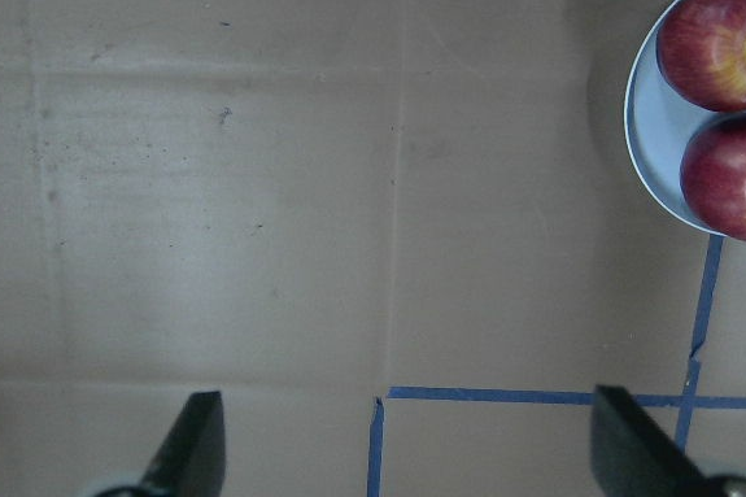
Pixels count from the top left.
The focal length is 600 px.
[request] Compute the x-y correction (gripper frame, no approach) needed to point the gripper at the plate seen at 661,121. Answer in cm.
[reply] Move 19.1 centimeters to the right and 7.3 centimeters up.
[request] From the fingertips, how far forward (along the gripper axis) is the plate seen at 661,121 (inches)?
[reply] Close to 10.2 inches.
